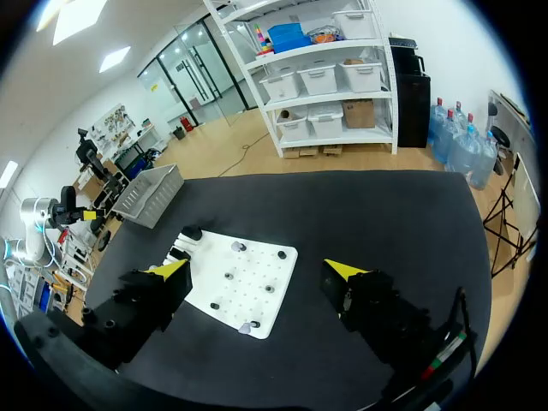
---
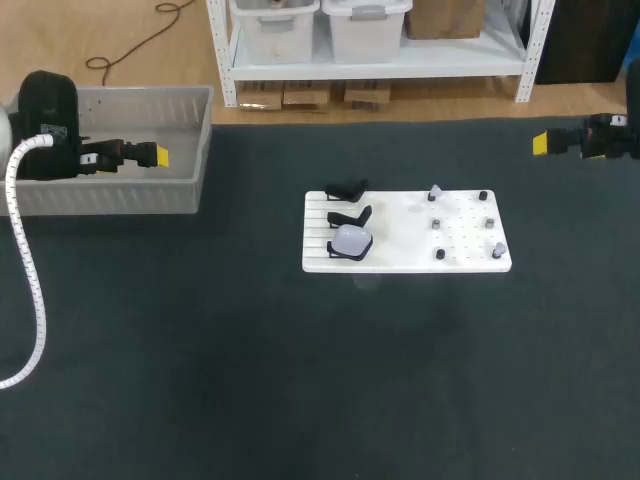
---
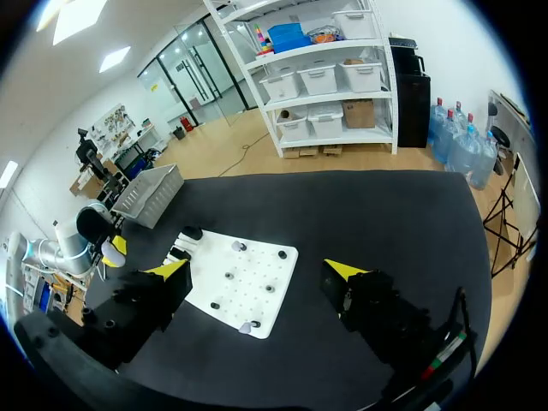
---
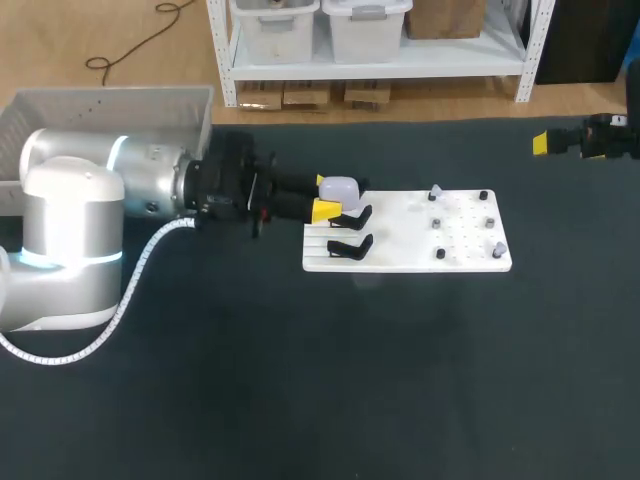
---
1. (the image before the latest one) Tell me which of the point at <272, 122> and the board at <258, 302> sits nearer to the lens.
The board at <258, 302>
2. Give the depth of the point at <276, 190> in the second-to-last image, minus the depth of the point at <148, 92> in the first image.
-114.4 inches
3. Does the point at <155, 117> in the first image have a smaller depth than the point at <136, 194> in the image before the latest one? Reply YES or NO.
NO
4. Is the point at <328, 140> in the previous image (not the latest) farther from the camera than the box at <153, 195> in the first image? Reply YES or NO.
YES
